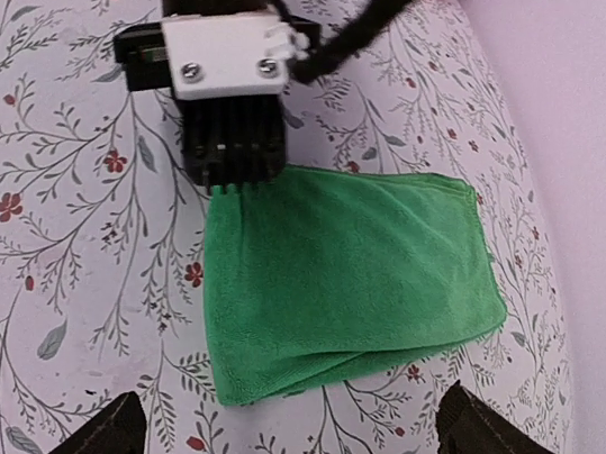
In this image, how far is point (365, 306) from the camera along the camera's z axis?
26.6 centimetres

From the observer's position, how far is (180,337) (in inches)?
8.18

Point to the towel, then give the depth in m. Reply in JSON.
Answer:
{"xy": [347, 278], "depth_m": 0.267}

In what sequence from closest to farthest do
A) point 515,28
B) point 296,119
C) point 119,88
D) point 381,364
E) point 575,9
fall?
1. point 119,88
2. point 381,364
3. point 296,119
4. point 575,9
5. point 515,28

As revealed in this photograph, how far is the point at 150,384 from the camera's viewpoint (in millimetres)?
190

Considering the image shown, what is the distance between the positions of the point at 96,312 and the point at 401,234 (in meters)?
0.228

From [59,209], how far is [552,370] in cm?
51.7

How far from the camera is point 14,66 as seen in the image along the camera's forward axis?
7.86 inches

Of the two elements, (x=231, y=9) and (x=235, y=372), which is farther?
(x=235, y=372)

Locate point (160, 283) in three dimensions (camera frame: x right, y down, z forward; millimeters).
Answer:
(-83, 34, 212)

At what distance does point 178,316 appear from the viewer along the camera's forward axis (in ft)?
0.693

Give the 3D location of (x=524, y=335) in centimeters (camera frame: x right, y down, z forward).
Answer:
(24.5, 12.0, 36.4)

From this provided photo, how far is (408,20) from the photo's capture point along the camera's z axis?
46.2 centimetres

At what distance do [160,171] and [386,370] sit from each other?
21.2cm

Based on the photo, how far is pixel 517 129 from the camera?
1.693ft

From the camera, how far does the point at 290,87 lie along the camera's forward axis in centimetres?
31.1

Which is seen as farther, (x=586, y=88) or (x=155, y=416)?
(x=586, y=88)

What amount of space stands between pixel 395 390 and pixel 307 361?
0.269 feet
